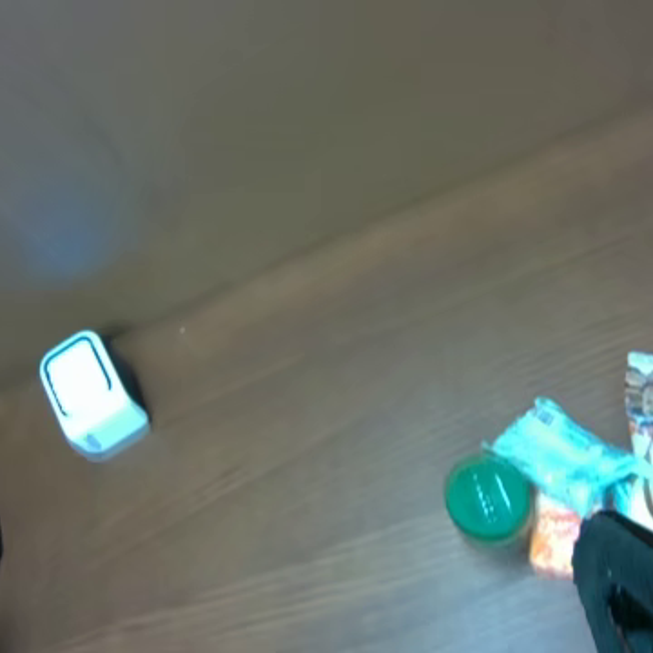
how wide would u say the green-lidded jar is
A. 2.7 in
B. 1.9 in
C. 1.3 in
A
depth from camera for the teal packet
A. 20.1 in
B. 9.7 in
A
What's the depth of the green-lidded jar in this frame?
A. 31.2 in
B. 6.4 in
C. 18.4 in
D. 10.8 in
C
